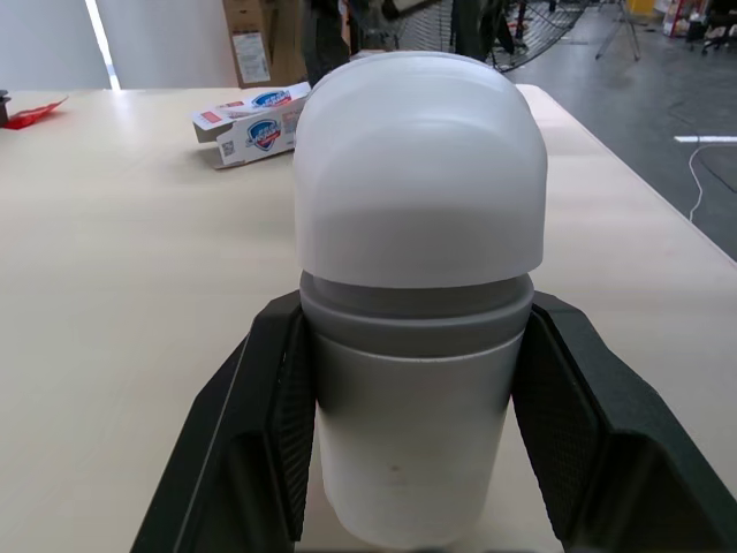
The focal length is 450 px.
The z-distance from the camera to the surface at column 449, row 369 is 7 cm.
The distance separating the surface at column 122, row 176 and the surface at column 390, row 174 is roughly 38 cm.
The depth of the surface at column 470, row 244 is 7 cm.
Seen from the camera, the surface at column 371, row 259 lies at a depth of 7 cm.
